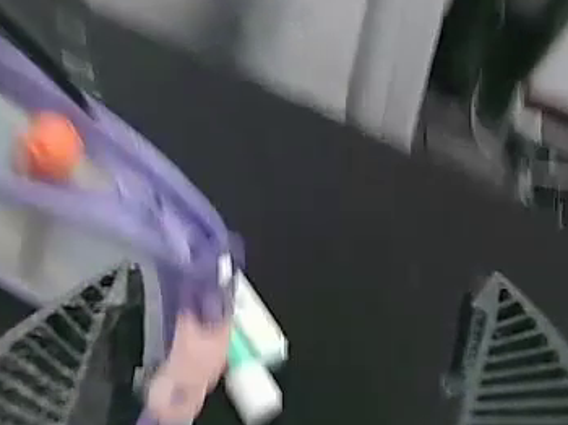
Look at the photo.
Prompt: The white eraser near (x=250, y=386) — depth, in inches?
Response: The z-distance from the camera to the white eraser near (x=250, y=386) is 14.1 inches.

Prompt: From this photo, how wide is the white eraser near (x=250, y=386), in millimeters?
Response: Width-wise, the white eraser near (x=250, y=386) comes in at 23 millimeters.

